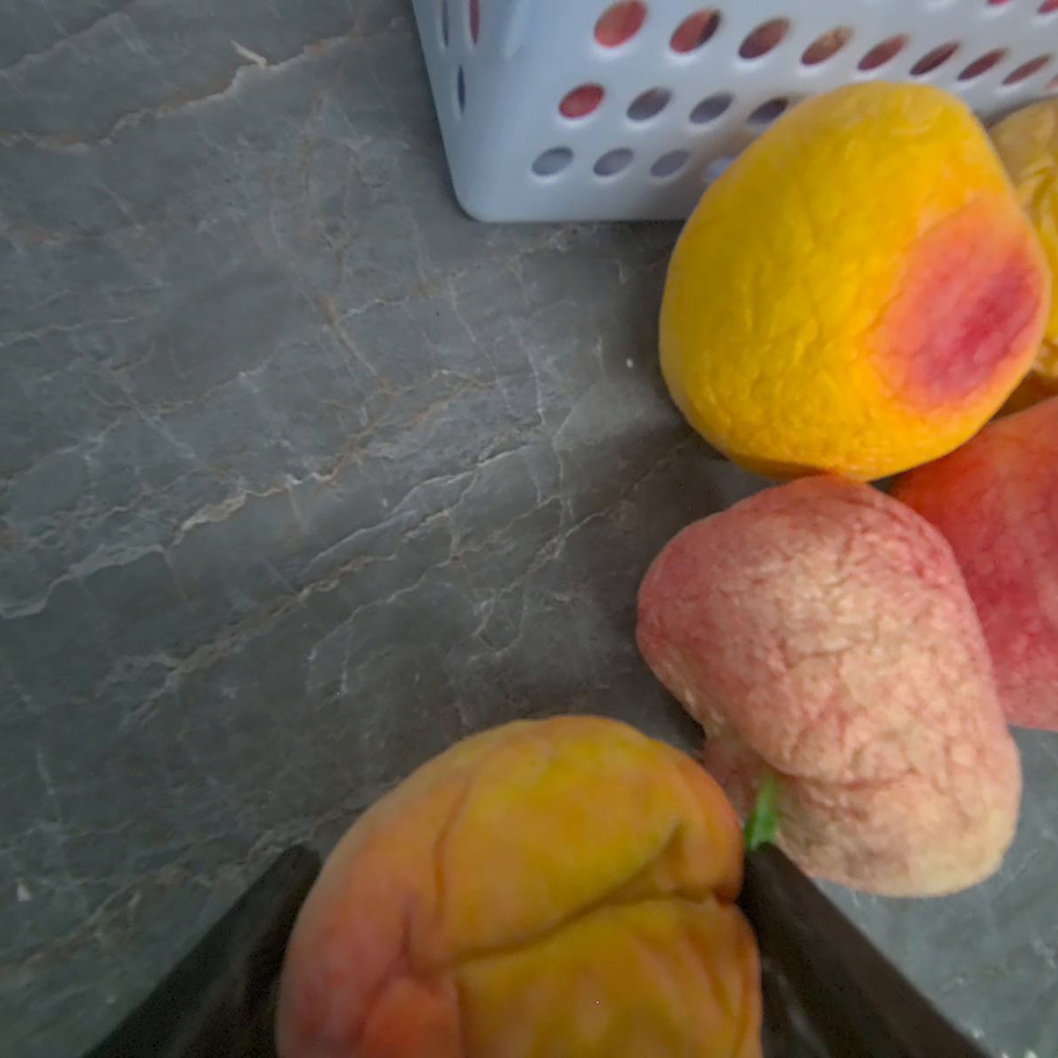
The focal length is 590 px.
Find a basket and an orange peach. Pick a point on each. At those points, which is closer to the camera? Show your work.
Basket: at (599, 100), depth: about 11.3 cm
Orange peach: at (523, 916), depth: about 6.8 cm
Depths: 6.8 < 11.3
Closer: orange peach
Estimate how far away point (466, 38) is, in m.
0.11
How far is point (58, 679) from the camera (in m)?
0.10
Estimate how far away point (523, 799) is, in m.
0.08
